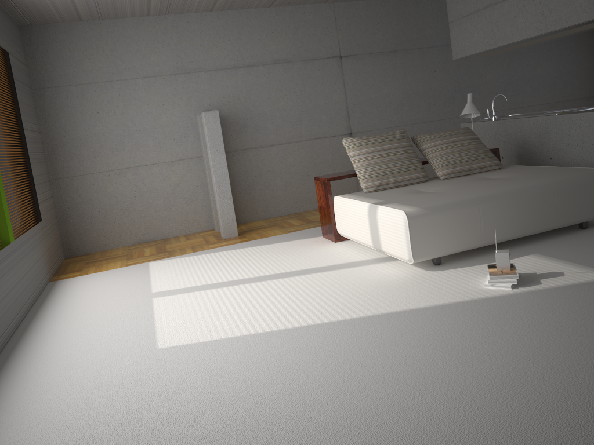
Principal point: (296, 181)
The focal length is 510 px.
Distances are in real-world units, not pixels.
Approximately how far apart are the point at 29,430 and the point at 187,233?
4.98 meters

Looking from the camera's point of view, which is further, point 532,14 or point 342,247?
point 532,14

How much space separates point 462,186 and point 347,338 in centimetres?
236

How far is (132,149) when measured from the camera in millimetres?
7214

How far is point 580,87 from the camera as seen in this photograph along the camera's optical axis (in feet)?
31.1

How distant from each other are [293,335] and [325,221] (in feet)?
8.57

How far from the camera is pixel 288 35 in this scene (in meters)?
7.79

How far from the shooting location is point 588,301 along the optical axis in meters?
3.11

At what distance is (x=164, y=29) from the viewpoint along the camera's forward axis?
7.25 m

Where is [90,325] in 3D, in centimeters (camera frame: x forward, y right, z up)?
(402, -162, -113)

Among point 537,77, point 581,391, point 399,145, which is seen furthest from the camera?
point 537,77

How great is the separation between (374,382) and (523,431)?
0.73 meters

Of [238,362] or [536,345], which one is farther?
[238,362]

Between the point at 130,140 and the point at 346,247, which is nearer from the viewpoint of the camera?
the point at 346,247

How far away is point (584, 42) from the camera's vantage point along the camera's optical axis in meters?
9.46

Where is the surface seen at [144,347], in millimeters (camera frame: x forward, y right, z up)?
(3419, -1019, -1107)

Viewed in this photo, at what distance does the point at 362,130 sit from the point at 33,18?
4.88m

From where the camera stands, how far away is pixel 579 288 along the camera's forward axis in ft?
11.0

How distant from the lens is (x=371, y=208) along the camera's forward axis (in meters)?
4.64

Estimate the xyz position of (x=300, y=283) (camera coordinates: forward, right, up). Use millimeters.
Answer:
(4321, 32, -861)

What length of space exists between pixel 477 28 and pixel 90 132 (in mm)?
5490

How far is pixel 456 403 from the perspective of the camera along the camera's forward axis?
2251 millimetres

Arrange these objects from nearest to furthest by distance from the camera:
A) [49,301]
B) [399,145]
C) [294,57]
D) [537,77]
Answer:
[49,301] → [399,145] → [294,57] → [537,77]
